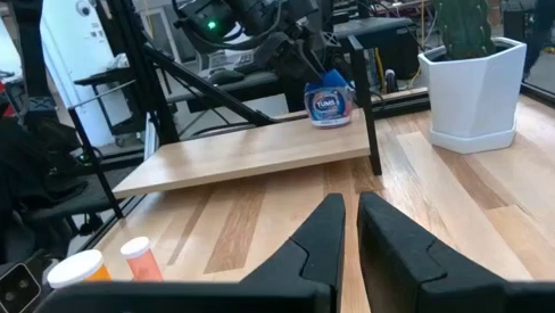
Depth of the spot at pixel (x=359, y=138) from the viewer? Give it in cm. 57.0 cm
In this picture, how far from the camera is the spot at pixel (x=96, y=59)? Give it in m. 3.770 m
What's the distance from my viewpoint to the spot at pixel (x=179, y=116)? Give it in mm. 885 mm
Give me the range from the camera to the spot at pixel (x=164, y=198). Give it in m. 0.681 m
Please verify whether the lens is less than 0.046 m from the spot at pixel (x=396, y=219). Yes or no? no
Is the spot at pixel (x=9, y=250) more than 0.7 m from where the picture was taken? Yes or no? yes
